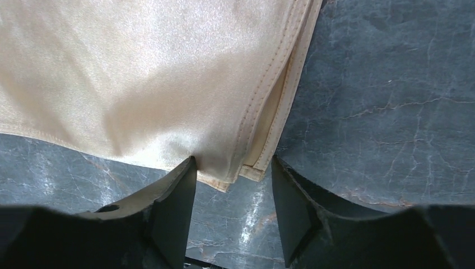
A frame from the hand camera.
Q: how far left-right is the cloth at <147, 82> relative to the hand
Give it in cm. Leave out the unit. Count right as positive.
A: -5.0
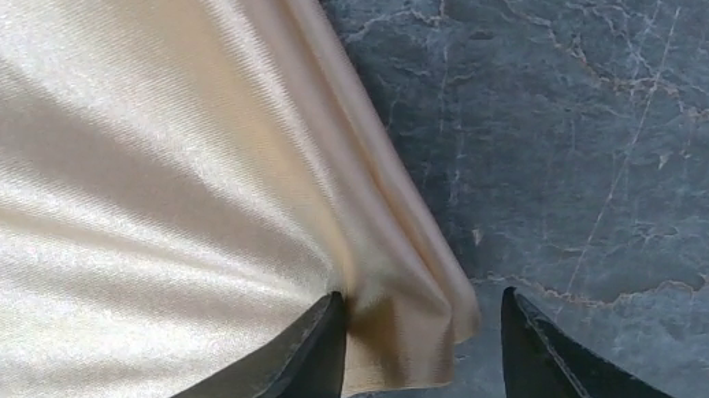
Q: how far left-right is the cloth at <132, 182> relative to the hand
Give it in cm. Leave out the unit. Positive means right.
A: -6.5
